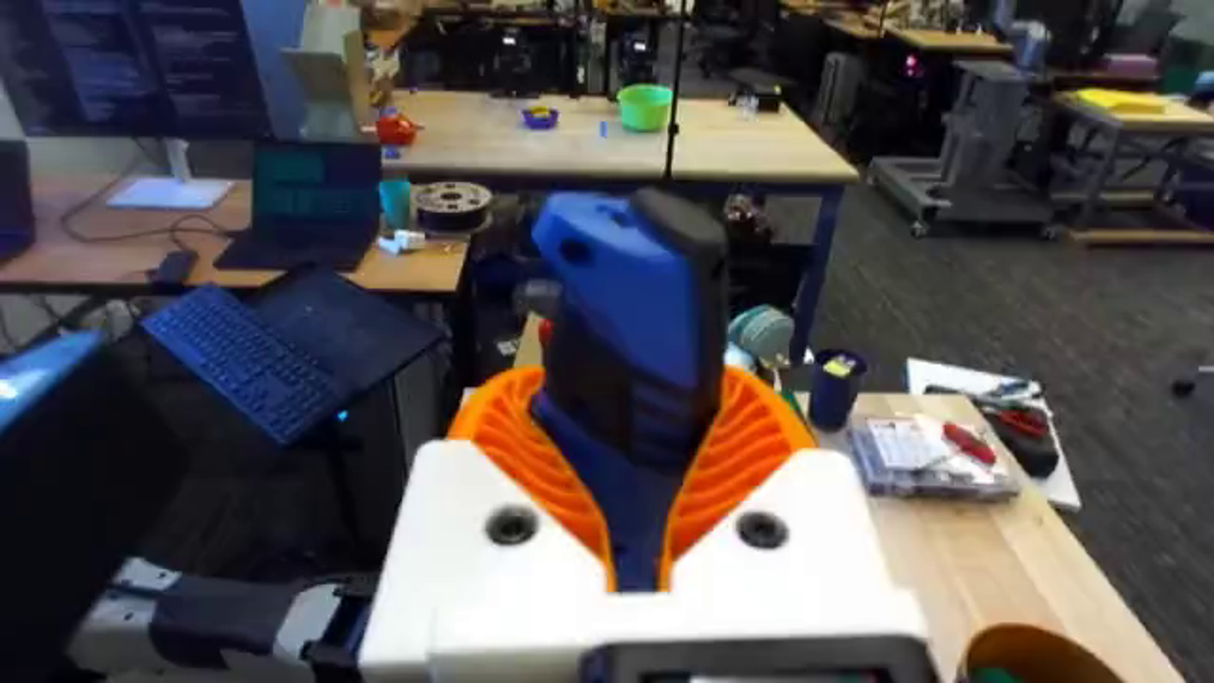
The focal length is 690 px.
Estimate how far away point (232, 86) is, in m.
1.650
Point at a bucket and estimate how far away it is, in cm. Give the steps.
Pixel: (642, 97)
Edges: (621, 107), (670, 107)
Apparent size = 670 − 621 = 49 px
Real size ≈ 18.0 cm
Depth = focal length × real size ÷ apparent size = 690 × 18.0 ÷ 49 = 253.5 cm
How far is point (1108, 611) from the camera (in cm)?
73.8
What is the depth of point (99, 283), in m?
1.422
